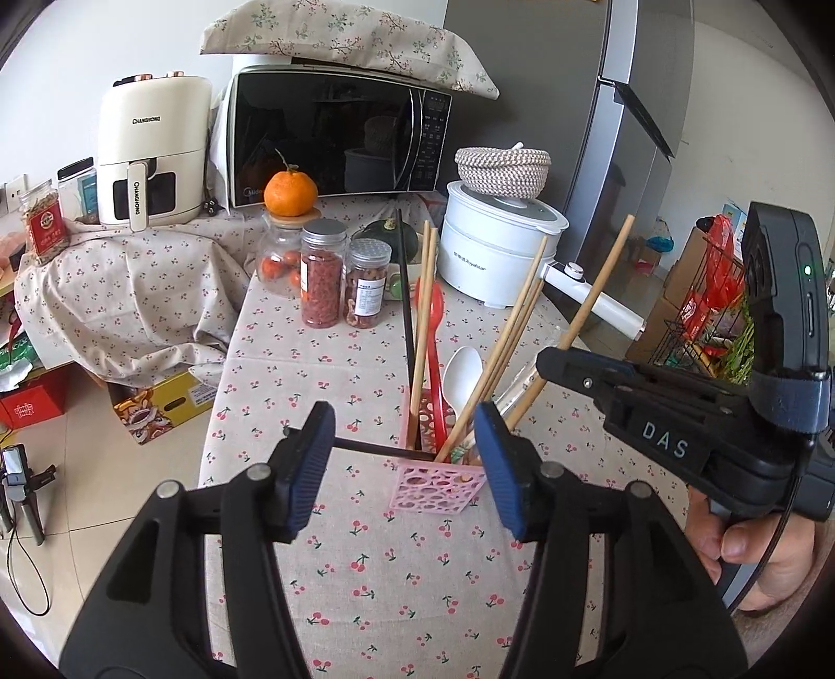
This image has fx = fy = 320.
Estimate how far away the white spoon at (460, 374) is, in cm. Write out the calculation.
Physical size ≈ 5.0 cm
Opposite edges: (447, 402), (474, 348)
Size in pixels = √((474 - 447)² + (402 - 348)²) = 60 px
Depth = focal length × physical size / size in pixels = 320 × 5.0 / 60 = 26.7 cm
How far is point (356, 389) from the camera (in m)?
0.373
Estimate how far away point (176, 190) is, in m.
0.424
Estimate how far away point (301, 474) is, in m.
0.079
